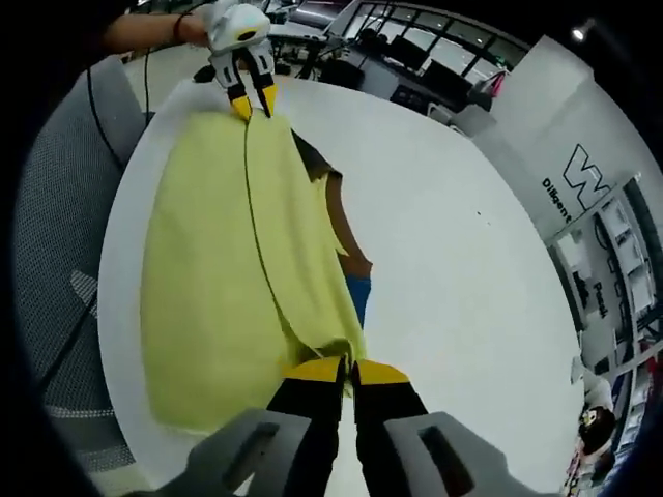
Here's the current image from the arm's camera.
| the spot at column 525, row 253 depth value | 0.44 m |
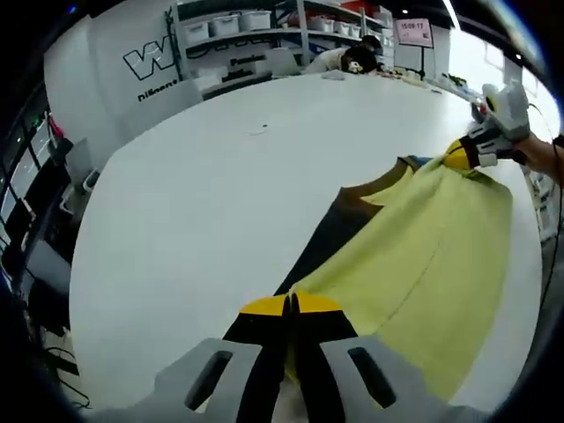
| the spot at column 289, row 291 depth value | 0.12 m |
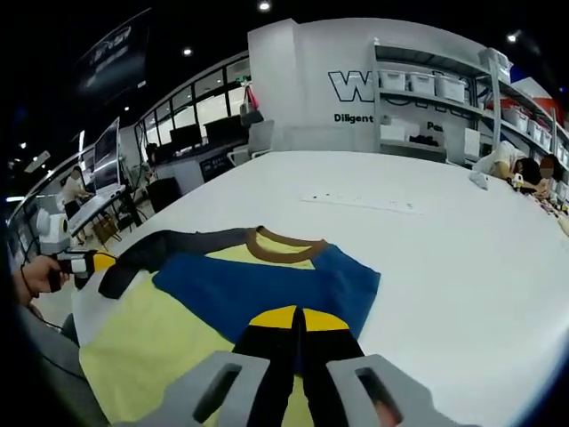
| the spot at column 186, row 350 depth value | 0.15 m |
